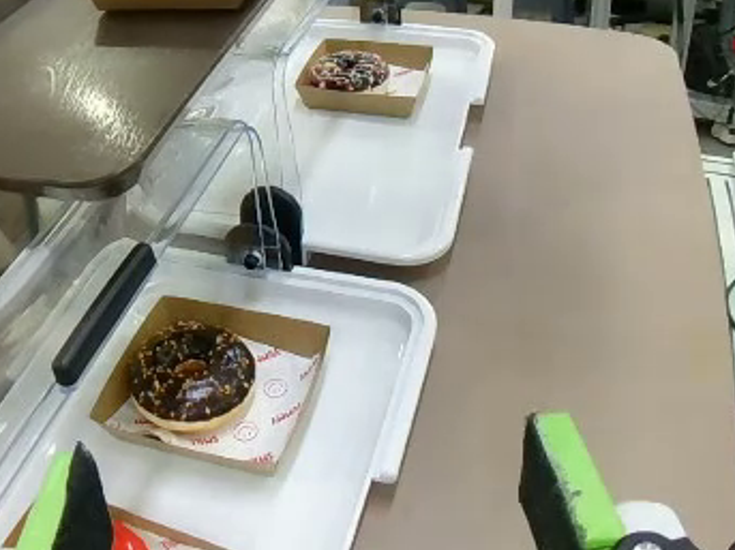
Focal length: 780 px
Of the spot at pixel (116, 465) and the spot at pixel (667, 110), the shallower in depth is the spot at pixel (116, 465).
Of the spot at pixel (196, 28) and the spot at pixel (468, 345), the shallower in depth is the spot at pixel (196, 28).
Of the spot at pixel (605, 422) and the spot at pixel (73, 279), the shallower in depth is the spot at pixel (73, 279).
Looking through the camera, the spot at pixel (249, 238) is about 618 millimetres away.
Going straight from the spot at pixel (196, 28) to the spot at pixel (468, 345) covers 320 millimetres.
In the real scene, the spot at pixel (249, 238) and the spot at pixel (73, 279) are separated by 224 millimetres, point to point.
A string stretched from the spot at pixel (667, 110) to the spot at pixel (116, 465) would measure 731 millimetres.
